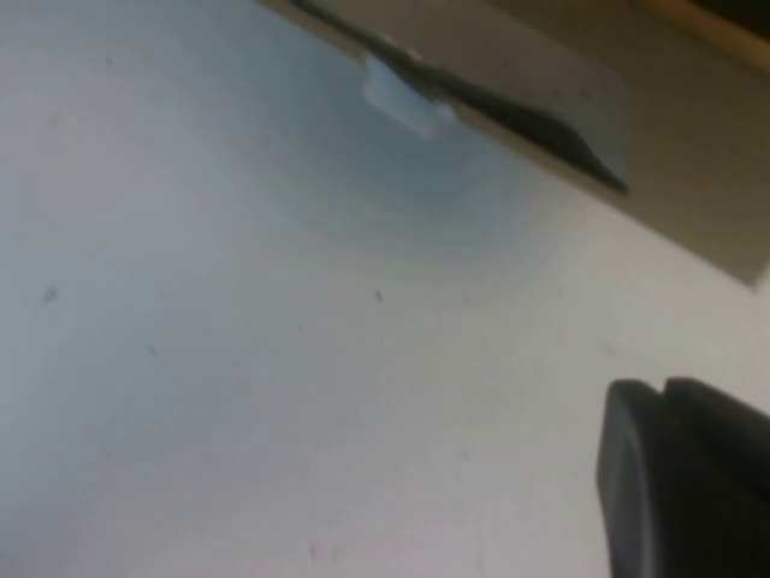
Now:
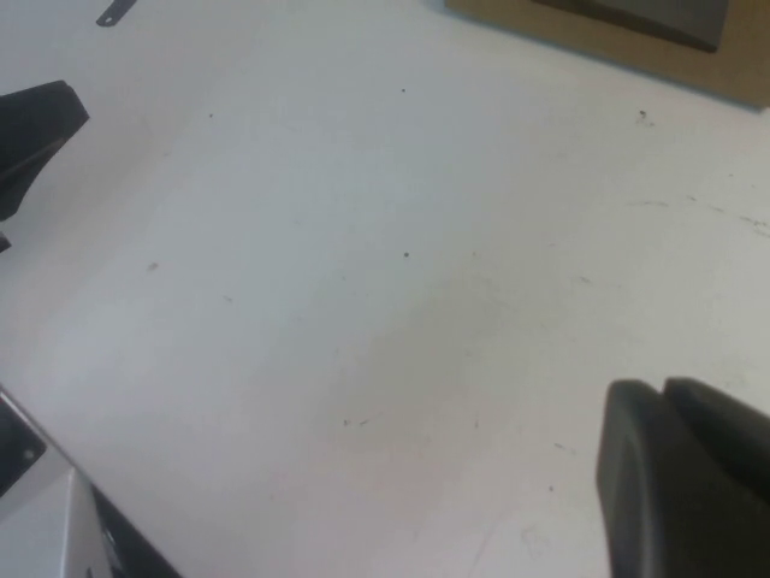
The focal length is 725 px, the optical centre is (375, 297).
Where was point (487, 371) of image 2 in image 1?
[503, 482]
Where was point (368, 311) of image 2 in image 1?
[348, 385]
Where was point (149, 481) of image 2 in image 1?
out of view
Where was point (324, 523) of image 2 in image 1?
out of view
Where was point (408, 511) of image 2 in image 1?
out of view
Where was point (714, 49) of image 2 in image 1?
out of view
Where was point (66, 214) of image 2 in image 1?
out of view
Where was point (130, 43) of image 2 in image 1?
out of view
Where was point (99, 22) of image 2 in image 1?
out of view
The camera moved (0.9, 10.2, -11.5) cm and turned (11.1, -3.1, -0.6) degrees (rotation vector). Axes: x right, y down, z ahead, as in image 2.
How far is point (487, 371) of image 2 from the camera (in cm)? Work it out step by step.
In image 1: (503, 482)
Lens distortion: small
Corrected for the turn = (503, 482) rotated by (-11.1, 3.1, 0.6) degrees = (552, 646)
Shift in y = 646 − 371 = 275 px
Pixels from centre = 646 − 297 = 349 px
Depth = (focal length × move down − pixels from centre × move ahead) ÷ shift = (725 × 10.2 − 349 × (-11.5)) ÷ 275 = (7395 − (-4013.5)) ÷ 275 = 11408.5 ÷ 275 = 41.5 cm
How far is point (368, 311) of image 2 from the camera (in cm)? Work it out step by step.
In image 1: (348, 385)
Lens distortion: small
Corrected for the turn = (348, 385) rotated by (-11.1, 3.1, 0.6) degrees = (385, 533)
Shift in y = 533 − 311 = 222 px
Pixels from centre = 533 − 297 = 236 px
Depth = (focal length × move down − pixels from centre × move ahead) ÷ shift = (725 × 10.2 − 236 × (-11.5)) ÷ 222 = (7395 − (-2714)) ÷ 222 = 10109 ÷ 222 = 45.5 cm
